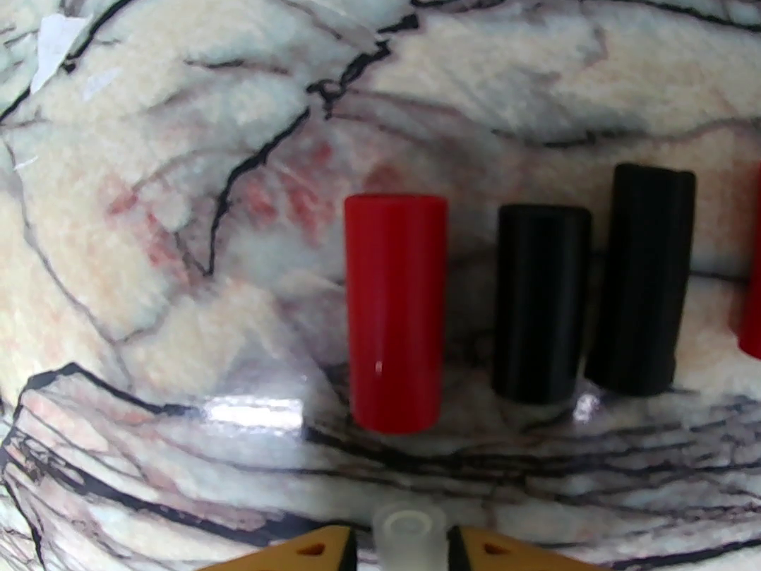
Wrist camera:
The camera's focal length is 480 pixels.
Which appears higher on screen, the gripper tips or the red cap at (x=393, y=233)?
In the image, the red cap at (x=393, y=233) appears higher than the gripper tips.
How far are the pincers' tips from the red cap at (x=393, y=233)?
Looks like 2.3 inches.
